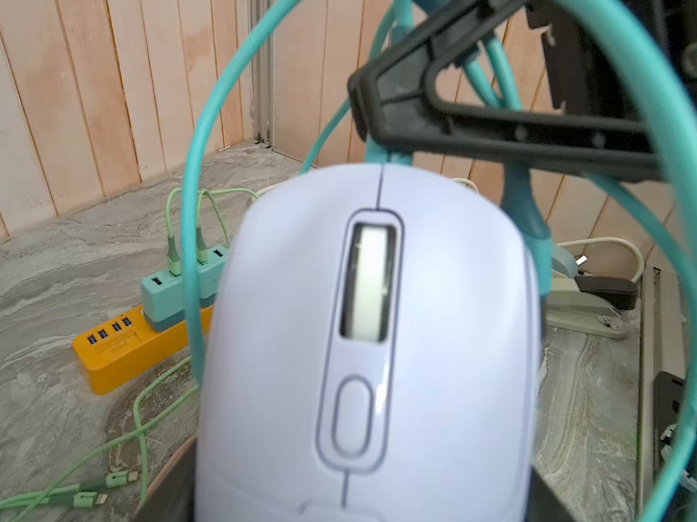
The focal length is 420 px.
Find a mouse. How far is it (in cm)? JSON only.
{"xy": [364, 456], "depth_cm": 5.6}
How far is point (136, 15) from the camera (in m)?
0.619
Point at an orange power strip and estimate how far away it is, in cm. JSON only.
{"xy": [121, 349], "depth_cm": 37.0}
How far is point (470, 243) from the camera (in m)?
0.069
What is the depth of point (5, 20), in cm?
49.3
